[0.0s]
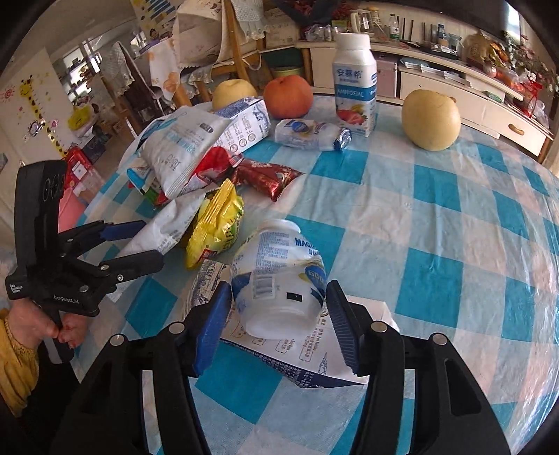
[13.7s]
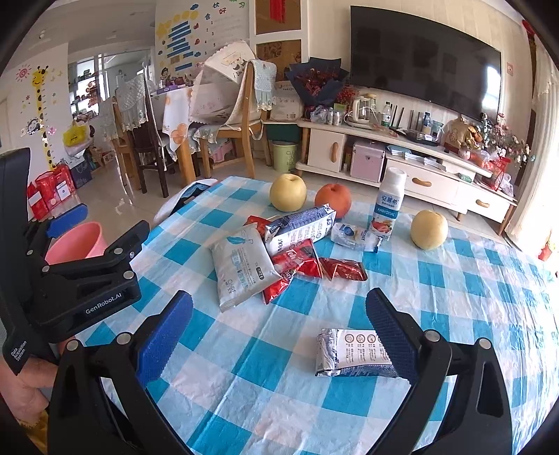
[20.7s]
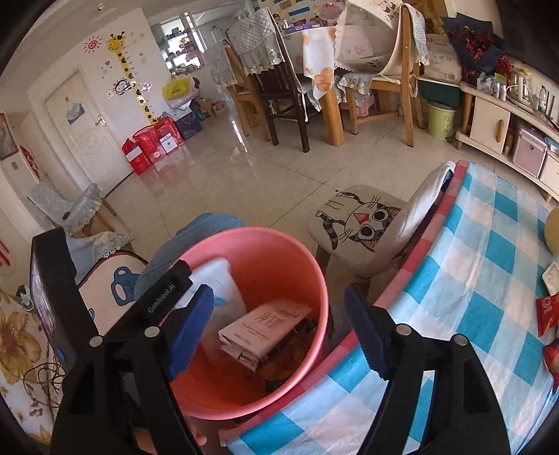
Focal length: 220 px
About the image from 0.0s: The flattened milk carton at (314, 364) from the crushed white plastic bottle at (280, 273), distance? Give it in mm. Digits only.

56

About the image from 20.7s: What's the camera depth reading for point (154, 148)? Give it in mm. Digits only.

2225

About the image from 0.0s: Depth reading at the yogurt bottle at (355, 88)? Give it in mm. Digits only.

197

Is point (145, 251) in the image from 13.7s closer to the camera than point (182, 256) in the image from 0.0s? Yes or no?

No

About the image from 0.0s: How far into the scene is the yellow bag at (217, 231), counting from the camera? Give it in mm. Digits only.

165

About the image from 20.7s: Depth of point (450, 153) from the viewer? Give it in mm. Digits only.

968

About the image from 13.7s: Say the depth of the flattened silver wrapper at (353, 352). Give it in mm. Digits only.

205

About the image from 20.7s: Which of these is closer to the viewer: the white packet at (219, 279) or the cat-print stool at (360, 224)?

white packet

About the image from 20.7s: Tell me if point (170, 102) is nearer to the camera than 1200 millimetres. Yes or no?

No

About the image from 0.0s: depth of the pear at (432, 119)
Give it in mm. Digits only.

172

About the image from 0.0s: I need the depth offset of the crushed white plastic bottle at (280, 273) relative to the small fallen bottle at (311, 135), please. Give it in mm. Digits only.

-132

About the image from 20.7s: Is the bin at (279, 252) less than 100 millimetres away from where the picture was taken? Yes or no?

No

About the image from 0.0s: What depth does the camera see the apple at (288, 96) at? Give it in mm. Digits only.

263

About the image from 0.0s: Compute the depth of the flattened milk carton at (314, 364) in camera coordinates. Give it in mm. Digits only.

101

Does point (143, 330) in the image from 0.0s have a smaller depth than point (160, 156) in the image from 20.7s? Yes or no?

Yes

